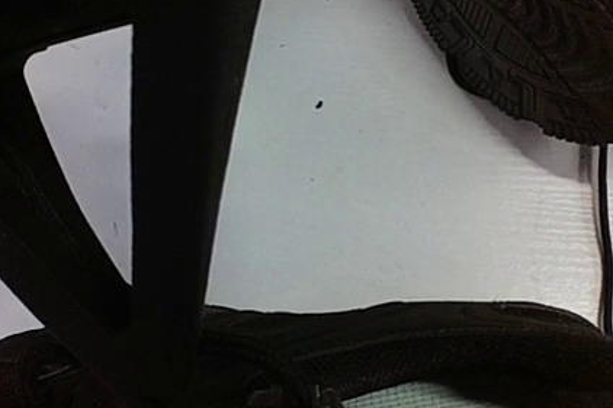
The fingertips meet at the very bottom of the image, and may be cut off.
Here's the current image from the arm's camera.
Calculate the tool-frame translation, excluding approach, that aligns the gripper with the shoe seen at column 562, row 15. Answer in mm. right: 97, up: 65
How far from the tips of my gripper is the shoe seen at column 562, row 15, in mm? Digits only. 157
